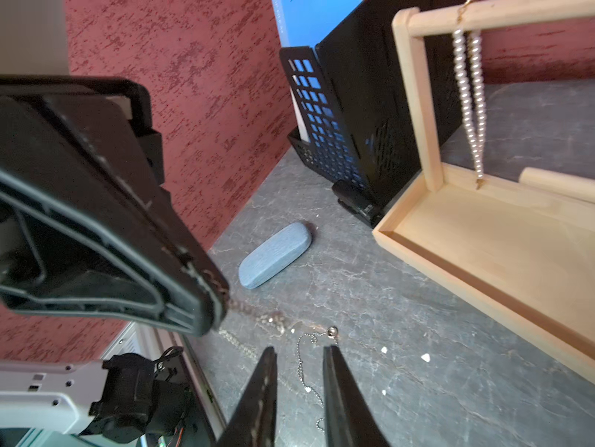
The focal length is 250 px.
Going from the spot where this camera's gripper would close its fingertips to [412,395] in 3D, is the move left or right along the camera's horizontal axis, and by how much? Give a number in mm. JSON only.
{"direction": "right", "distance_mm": 131}

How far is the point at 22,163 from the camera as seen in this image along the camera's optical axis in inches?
2.40

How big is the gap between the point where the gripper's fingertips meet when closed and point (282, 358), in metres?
0.33

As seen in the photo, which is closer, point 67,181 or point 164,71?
point 67,181

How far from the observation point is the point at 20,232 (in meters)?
0.08

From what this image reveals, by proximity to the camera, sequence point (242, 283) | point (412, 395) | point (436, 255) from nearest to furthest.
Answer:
point (412, 395), point (436, 255), point (242, 283)

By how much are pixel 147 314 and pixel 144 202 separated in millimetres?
31

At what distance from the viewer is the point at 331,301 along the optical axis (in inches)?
15.71

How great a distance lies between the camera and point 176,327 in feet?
0.24

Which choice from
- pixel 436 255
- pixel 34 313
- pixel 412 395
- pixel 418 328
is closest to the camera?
pixel 34 313

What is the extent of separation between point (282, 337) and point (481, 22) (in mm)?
421

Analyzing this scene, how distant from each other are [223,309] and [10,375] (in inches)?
14.87

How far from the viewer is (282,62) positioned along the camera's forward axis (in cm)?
32.9

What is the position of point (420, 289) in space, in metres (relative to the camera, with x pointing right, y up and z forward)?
(0.168, -0.084, 0.343)

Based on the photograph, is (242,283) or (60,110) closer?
(60,110)

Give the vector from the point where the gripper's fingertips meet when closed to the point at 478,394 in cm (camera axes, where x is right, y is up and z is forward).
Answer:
(18.8, -11.7, 16.7)

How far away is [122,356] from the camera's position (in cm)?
36.3

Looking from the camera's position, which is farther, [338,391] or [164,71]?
[164,71]

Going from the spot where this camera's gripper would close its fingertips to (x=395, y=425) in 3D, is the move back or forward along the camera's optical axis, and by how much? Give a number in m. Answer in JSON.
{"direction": "forward", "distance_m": 0.188}

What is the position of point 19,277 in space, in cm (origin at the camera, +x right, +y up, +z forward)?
(-9.0, -1.6, 8.2)

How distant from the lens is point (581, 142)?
13.33 inches

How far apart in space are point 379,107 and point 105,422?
49.9 centimetres

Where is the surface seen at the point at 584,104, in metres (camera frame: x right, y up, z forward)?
(0.423, 0.162, 0.361)

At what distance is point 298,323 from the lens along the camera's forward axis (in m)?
0.41

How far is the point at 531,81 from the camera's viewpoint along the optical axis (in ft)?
1.44

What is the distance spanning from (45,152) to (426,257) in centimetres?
39.0

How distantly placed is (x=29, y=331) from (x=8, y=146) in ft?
2.32
